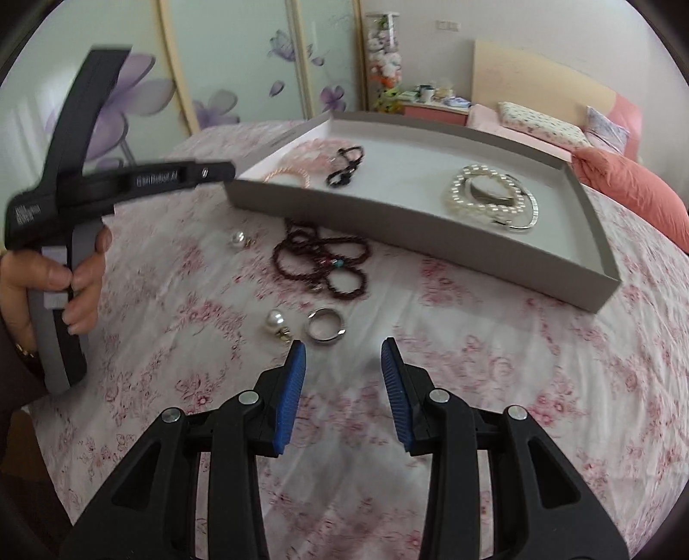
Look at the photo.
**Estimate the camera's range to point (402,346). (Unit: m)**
~0.13 m

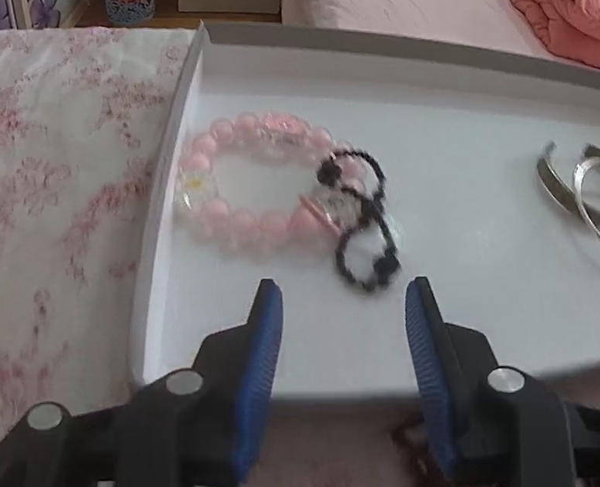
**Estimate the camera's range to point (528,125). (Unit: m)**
~0.27 m

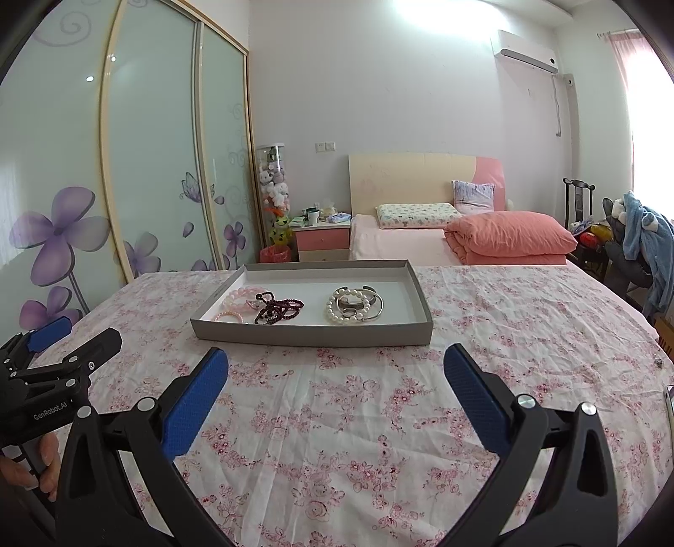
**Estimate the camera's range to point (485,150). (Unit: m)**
~1.97 m

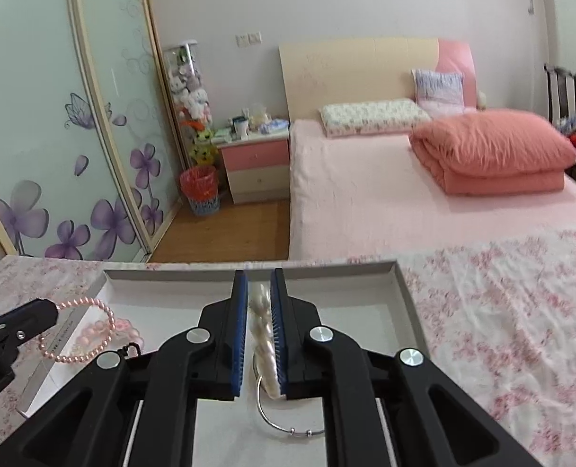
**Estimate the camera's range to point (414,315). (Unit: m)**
~0.21 m

